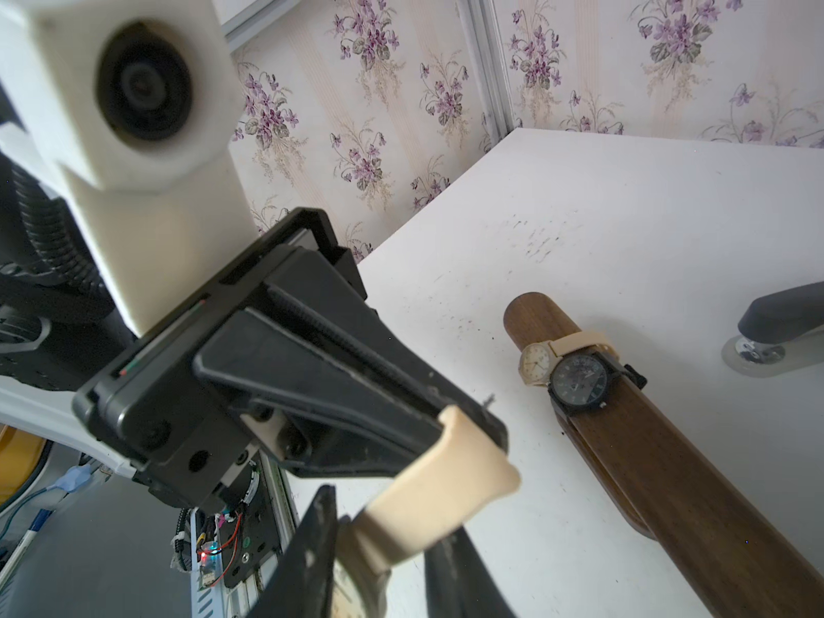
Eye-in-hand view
**Question:** How far should the end effector advance along its axis to be level with the stand near (677,482)?
(A) 7.9 cm
(B) 12.3 cm
**Answer:** A

**Question:** Is the stand near (677,482) further left than the gripper is?
(A) No
(B) Yes
**Answer:** A

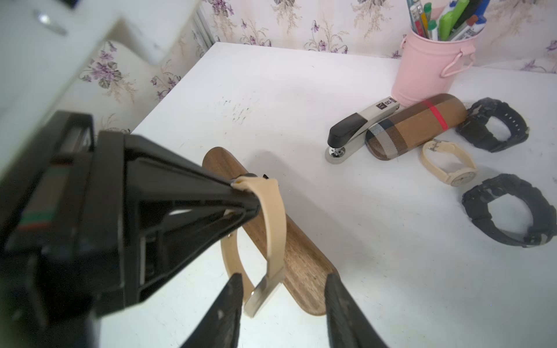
**Question:** How far should the end effector advance along its axis to be level with the tan watch near (276,216)?
(A) 10.9 cm
(B) 2.3 cm
(C) 5.0 cm
(D) 1.1 cm
**Answer:** B

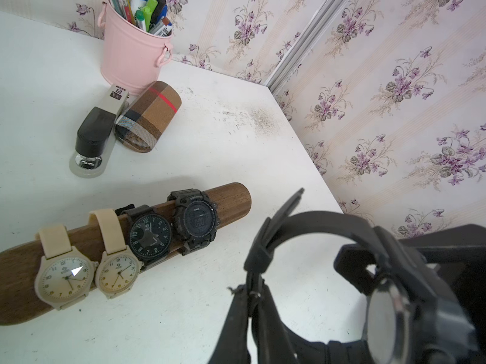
**Question:** How far should the end effector advance along its axis to be level with the stapler near (94,132)?
(A) 8.4 cm
(B) 17.8 cm
**Answer:** B

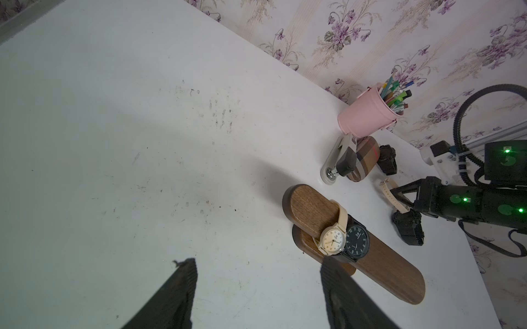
**Question:** How far should the end effector advance along its axis to be level with the cream watch near (330,241)?
(A) 5.7 cm
(B) 10.2 cm
**Answer:** B

